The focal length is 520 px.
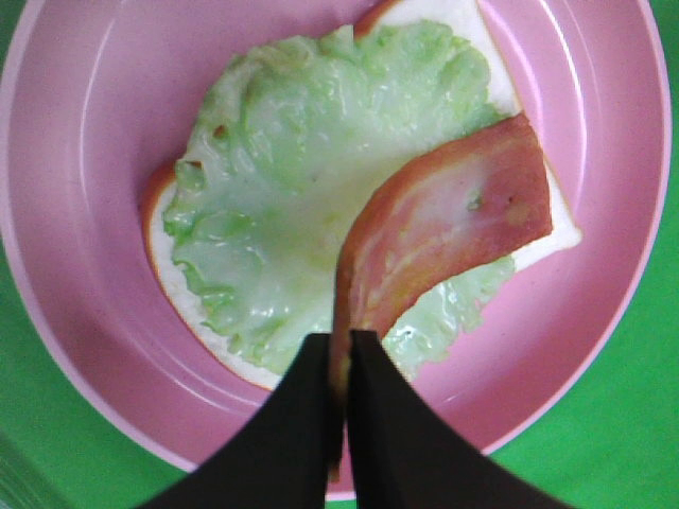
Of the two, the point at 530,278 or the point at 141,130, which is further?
the point at 530,278

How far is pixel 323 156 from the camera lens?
0.510ft

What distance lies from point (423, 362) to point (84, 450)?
0.12m

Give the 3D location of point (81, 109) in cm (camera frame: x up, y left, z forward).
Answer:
(3.4, 7.1, 14.6)

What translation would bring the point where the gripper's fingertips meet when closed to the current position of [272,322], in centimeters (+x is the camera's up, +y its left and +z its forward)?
(0.3, 2.0, 4.2)

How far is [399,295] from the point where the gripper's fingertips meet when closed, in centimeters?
4.3

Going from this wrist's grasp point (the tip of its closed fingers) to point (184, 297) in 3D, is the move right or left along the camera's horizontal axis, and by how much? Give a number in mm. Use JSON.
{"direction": "left", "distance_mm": 46}

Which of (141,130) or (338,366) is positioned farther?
(141,130)

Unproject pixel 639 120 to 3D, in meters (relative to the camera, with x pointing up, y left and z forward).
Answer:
(0.039, -0.106, 0.185)

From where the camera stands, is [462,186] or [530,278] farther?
[530,278]

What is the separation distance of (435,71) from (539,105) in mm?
52

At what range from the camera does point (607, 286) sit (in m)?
0.20

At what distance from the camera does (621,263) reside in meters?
0.20

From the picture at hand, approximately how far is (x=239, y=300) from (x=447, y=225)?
6.8cm

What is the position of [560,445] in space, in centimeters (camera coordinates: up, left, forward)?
(-10.0, -10.4, 24.7)

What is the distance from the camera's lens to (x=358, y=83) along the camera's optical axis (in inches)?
6.07

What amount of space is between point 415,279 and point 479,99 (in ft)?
0.20

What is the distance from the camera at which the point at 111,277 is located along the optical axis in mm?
158

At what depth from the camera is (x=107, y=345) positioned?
0.15 meters

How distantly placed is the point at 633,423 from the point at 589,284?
0.341 feet

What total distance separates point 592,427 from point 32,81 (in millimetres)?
264

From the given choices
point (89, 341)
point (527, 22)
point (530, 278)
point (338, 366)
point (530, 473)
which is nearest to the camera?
point (338, 366)

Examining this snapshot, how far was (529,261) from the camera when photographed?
0.616ft

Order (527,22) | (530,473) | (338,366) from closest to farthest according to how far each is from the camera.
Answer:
(338,366) < (527,22) < (530,473)

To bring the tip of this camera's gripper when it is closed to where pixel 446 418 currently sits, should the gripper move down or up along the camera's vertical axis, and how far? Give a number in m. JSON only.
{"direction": "down", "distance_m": 0.039}

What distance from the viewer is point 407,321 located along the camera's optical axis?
0.17 meters

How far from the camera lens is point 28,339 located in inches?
6.74
